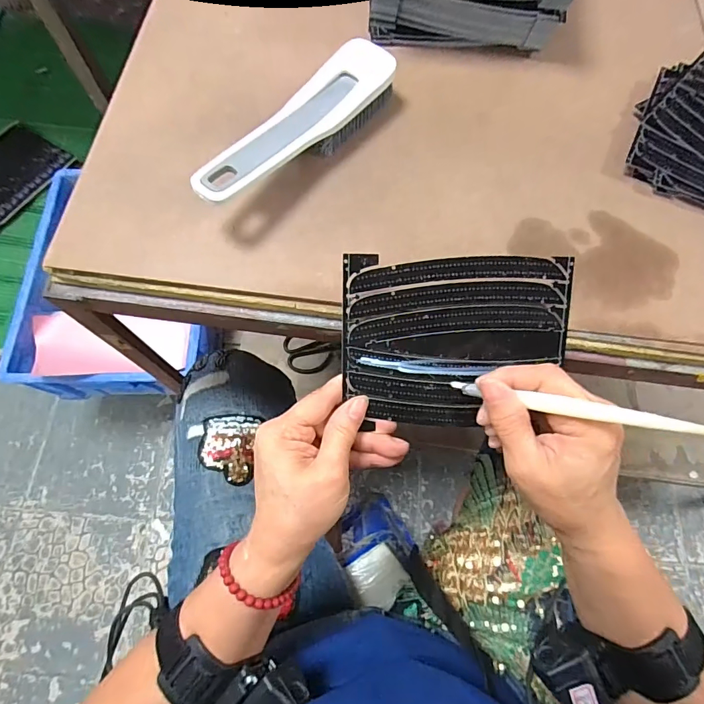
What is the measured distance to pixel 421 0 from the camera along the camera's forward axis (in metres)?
0.375

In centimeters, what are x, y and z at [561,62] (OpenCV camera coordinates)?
(19.7, -27.1, 40.2)

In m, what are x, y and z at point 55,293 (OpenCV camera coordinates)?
(-0.218, -0.043, 0.316)

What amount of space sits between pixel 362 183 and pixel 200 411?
304 millimetres

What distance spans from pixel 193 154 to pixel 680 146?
15.59 inches

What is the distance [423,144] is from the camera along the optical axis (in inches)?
13.78

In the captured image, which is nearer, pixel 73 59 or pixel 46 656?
pixel 73 59

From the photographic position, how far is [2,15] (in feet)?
4.274

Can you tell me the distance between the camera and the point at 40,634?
2.975 feet

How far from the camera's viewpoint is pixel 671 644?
0.844ft

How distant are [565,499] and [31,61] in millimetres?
1842

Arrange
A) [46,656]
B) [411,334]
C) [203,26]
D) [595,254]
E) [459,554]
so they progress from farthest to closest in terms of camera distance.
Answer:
[46,656] → [459,554] → [203,26] → [595,254] → [411,334]

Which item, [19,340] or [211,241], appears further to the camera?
[19,340]

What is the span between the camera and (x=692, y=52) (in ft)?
1.326

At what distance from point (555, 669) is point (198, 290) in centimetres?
33.9

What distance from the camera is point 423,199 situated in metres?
0.329

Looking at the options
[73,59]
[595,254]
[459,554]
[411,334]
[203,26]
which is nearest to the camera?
[411,334]

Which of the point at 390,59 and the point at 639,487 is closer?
the point at 390,59

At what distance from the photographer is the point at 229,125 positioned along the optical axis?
357 mm

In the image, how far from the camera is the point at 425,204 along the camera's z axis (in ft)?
1.073

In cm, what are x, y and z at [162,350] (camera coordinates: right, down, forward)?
(-41.7, -0.4, 94.3)

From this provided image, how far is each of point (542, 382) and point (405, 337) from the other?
3.53 inches

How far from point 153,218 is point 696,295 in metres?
0.404
